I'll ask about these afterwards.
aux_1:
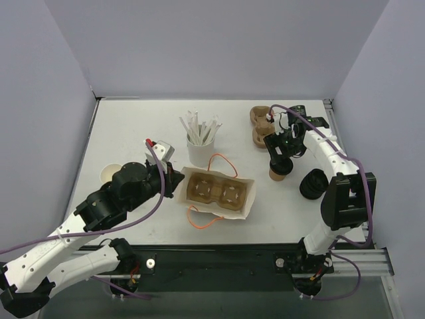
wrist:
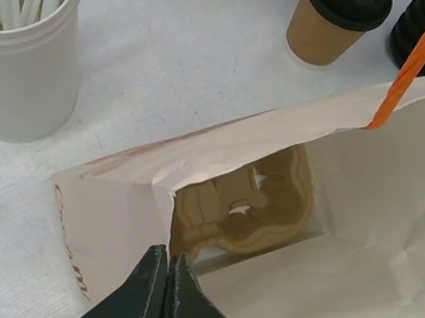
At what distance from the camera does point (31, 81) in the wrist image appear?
350 mm
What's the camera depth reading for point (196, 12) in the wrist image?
538 mm
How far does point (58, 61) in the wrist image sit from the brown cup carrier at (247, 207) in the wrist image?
192 mm
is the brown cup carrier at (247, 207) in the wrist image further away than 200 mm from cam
yes
